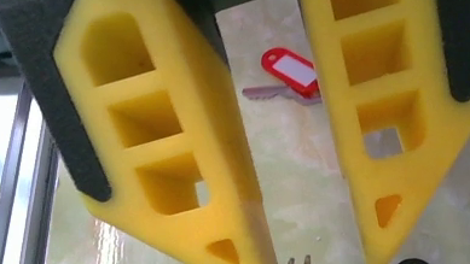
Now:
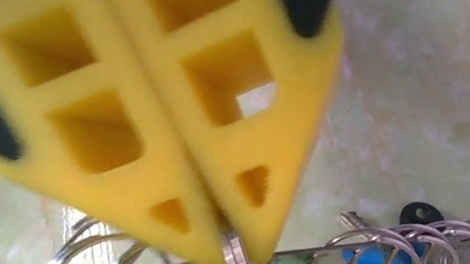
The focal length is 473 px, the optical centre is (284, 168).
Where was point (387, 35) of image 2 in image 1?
hidden
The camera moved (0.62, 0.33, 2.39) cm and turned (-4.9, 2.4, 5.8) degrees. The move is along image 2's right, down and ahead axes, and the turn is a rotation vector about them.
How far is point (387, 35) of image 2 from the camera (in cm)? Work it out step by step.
In image 1: hidden, so can't triangulate
Depth by eye: about 27.0 cm
